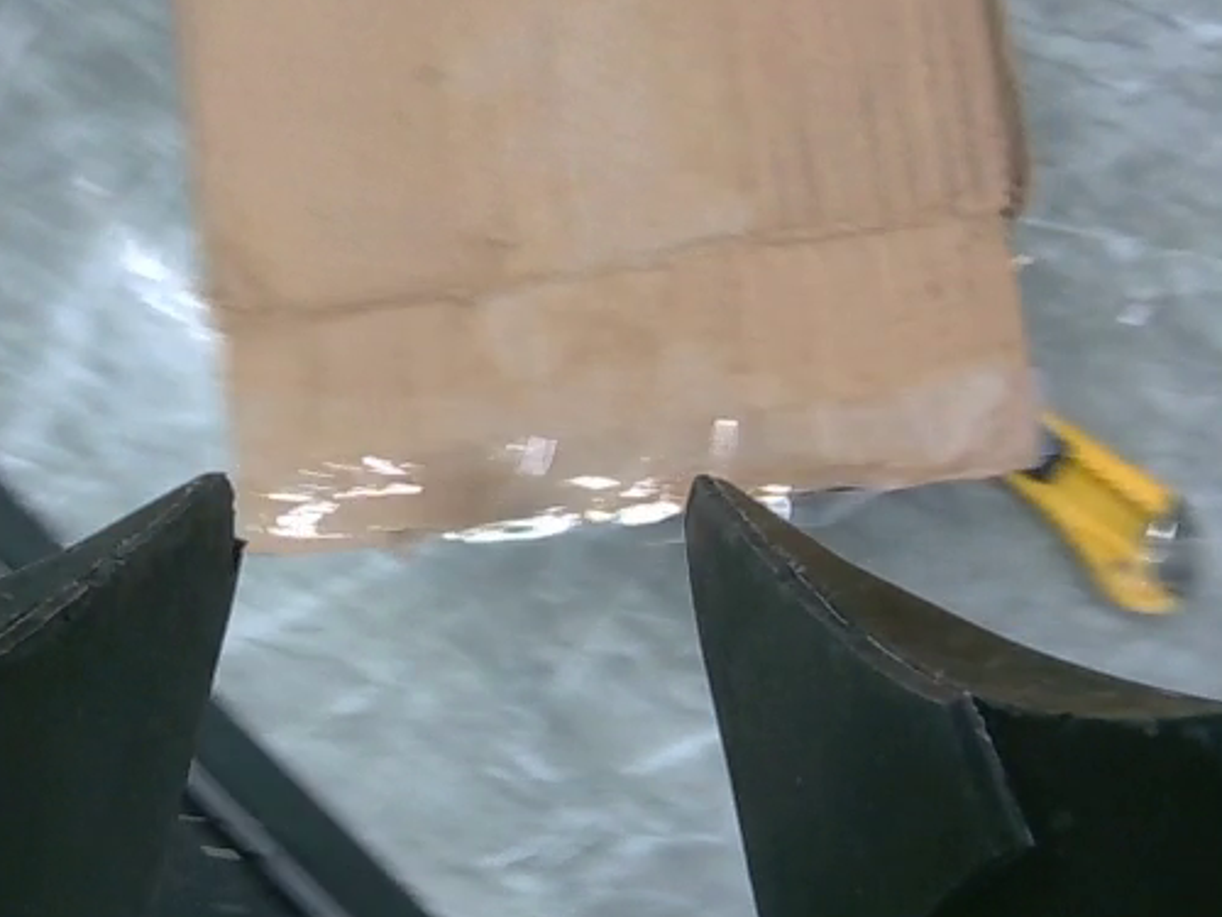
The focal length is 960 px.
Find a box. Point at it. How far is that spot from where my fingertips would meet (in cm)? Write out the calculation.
Where the fingertips would meet: pixel (458, 500), depth ≈ 14.9 cm
Box: pixel (595, 118), depth ≈ 19.7 cm
Ahead = object depth - fingertip depth = 19.7 - 14.9 = 4.8 cm
Right of the fingertips ≈ 2.6 cm
Down from the fingertips ≈ -7.2 cm
Straight-line distance = √(ahead² + right² + down²) = √(4.8² + 2.6² + (-7.2)²) = 9.0 cm
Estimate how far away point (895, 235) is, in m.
0.186
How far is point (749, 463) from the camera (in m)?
0.192
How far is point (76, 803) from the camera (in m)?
0.093
